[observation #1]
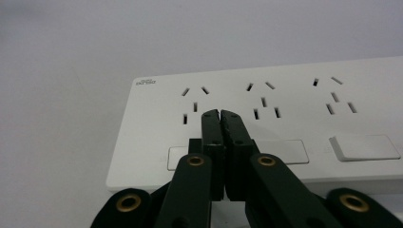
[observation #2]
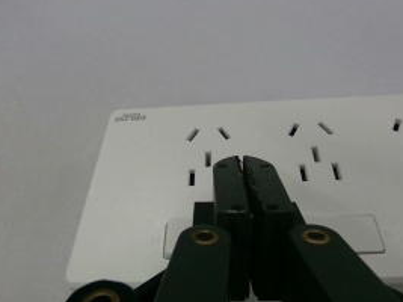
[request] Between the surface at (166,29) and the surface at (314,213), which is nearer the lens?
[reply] That would be the surface at (314,213).
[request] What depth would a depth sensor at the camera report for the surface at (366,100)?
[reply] It's roughly 0.148 meters from the lens.
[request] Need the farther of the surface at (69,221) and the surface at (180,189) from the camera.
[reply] The surface at (69,221) is deeper.
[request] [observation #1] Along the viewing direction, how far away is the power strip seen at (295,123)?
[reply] Roughly 0.118 meters from the viewpoint.
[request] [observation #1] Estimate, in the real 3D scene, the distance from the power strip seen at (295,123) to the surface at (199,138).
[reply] About 0.058 meters apart.
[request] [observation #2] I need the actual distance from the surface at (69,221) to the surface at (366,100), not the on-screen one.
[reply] They're about 0.146 meters apart.
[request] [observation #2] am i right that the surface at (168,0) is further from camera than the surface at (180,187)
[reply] Yes.
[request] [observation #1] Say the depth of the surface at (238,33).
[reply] Somewhere near 0.222 meters.
